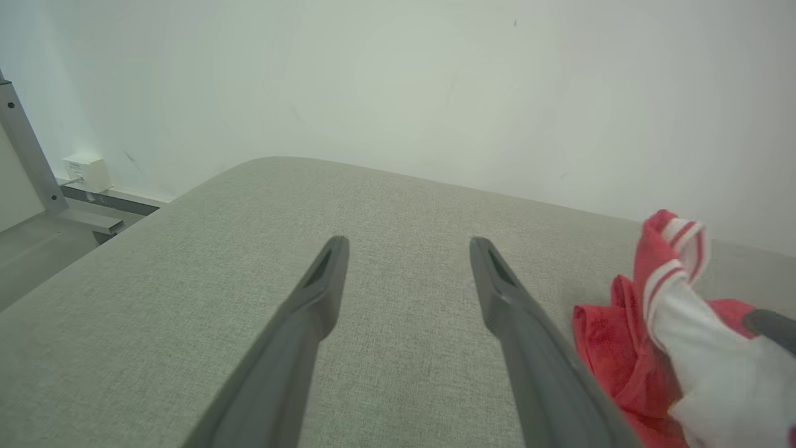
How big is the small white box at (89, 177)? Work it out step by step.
Actual size ≈ 11.0 cm
Endpoints: (81, 154), (94, 192)
Apparent size = √((94 - 81)² + (192 - 154)²) = 40 px
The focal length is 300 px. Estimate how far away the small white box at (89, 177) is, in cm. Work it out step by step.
Depth = focal length · actual size / apparent size = 300 · 11.0 / 40 = 82.5 cm
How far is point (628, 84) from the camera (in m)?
0.528
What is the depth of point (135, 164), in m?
0.788
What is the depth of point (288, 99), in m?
0.641
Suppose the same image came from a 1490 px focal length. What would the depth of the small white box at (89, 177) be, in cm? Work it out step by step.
Depth = focal length · actual size / apparent size = 1490 · 11.0 / 40 = 409.8 cm
